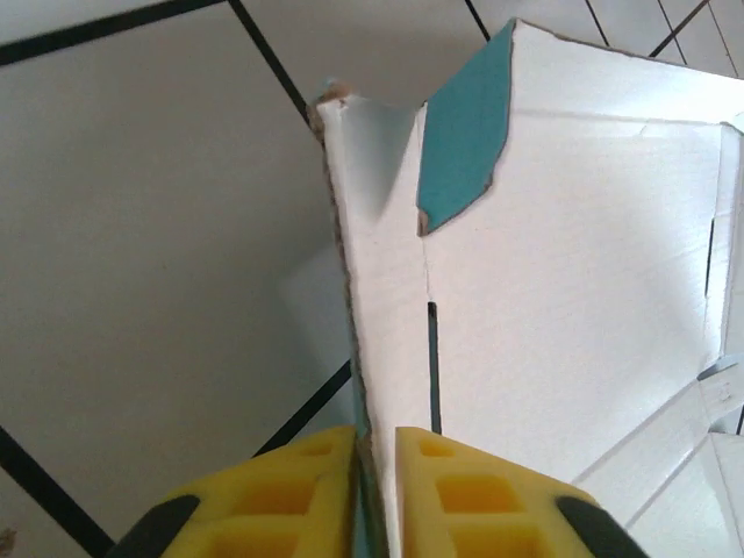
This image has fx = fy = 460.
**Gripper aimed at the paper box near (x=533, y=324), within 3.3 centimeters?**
No

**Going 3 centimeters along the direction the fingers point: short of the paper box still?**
Yes

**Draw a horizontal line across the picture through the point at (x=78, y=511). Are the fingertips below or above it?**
Above

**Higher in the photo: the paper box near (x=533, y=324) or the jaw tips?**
The paper box near (x=533, y=324)

